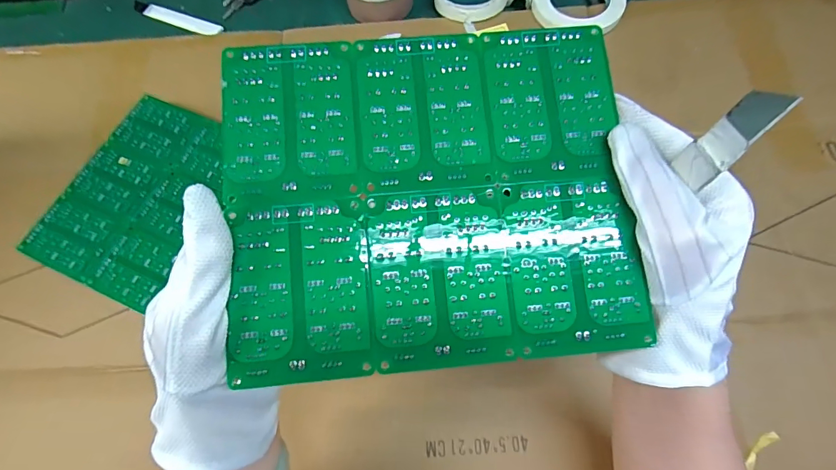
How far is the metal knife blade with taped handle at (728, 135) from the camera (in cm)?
18.1
